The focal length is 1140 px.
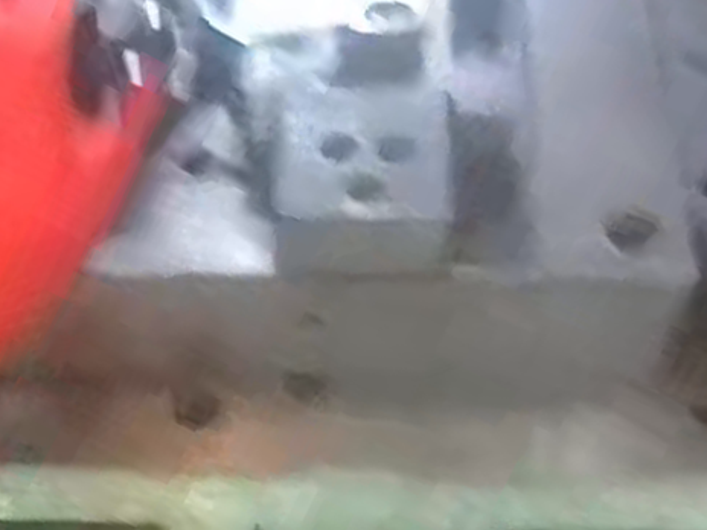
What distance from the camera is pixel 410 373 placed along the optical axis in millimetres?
471

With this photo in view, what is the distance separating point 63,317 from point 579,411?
213 mm

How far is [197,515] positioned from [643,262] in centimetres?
20.6

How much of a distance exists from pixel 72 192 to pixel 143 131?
33 mm

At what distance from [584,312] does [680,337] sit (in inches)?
1.49

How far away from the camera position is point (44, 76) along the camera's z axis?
359 mm

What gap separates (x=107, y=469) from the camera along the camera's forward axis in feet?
1.514

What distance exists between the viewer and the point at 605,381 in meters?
0.464

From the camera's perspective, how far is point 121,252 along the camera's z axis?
0.423 metres

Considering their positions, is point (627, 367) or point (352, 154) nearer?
point (352, 154)

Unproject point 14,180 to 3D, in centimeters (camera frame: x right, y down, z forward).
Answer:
(-10.6, -2.6, 35.4)

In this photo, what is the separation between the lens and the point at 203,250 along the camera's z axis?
1.423 feet

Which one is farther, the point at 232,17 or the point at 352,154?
the point at 232,17

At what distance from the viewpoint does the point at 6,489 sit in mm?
455

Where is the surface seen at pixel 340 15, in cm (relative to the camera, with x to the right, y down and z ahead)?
(-0.6, -9.6, 46.3)

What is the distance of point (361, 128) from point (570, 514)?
0.598ft

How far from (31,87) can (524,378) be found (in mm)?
226

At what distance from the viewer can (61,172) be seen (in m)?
0.358

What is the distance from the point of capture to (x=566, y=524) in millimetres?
475

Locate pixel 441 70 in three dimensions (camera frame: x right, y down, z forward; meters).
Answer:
(0.032, -0.072, 0.446)
